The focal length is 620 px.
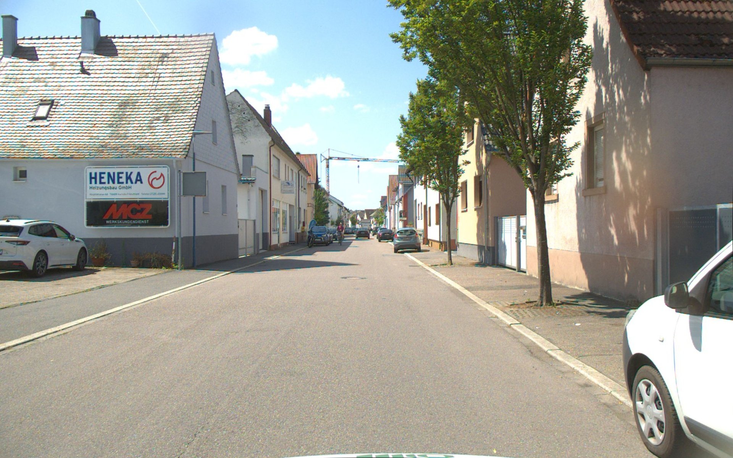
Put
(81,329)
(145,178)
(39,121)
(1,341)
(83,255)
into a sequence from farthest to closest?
(39,121) → (145,178) → (83,255) → (81,329) → (1,341)

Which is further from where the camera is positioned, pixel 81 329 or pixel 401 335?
pixel 81 329

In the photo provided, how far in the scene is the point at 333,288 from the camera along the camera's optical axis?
1536 cm

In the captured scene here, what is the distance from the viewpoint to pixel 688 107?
1080 centimetres

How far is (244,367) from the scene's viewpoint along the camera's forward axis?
683 centimetres

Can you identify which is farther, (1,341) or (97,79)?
(97,79)

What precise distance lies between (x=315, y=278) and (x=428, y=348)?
1066cm

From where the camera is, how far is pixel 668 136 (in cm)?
1080

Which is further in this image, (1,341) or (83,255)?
(83,255)

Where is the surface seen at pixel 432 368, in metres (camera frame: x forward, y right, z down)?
(6.66, 0.65, 1.48)

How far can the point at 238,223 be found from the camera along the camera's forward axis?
30.9m

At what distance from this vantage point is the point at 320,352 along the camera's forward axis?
24.6 ft

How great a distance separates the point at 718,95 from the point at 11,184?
74.8 ft

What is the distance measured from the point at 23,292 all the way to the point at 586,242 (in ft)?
43.9

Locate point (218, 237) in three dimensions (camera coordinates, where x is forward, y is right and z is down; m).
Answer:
(26.91, -6.72, 0.53)

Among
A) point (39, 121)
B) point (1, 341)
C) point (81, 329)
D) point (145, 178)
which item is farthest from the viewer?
point (39, 121)

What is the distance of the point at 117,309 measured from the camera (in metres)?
12.0

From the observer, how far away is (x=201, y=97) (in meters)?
24.5

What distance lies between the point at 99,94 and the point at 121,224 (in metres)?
5.84

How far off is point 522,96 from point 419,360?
599cm

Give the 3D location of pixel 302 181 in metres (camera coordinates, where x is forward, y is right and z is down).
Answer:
(62.92, -7.08, -4.25)

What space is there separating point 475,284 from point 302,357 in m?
9.68

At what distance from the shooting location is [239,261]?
27525 mm
